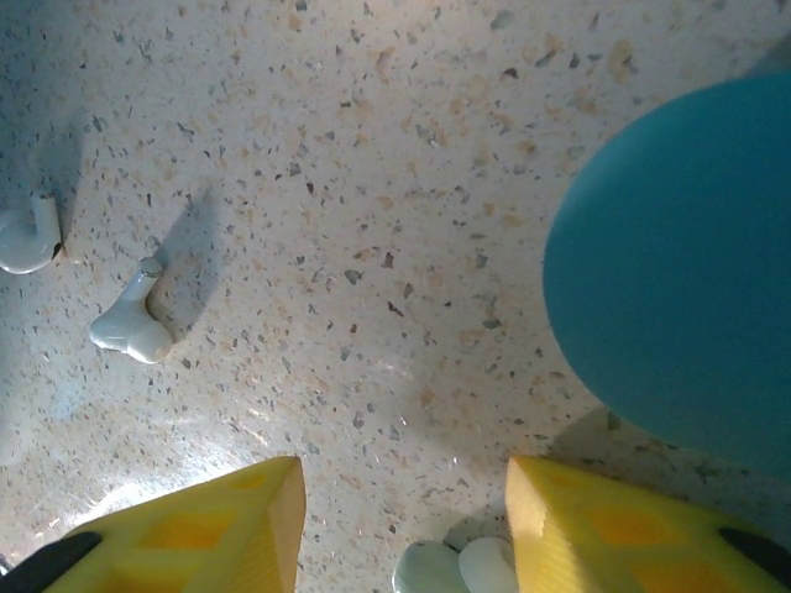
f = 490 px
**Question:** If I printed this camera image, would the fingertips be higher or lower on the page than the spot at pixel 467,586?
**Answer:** higher

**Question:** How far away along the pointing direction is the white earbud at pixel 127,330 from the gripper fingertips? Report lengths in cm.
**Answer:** 5.1 cm

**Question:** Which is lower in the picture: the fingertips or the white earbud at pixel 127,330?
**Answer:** the fingertips

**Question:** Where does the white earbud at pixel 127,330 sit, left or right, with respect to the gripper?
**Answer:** left

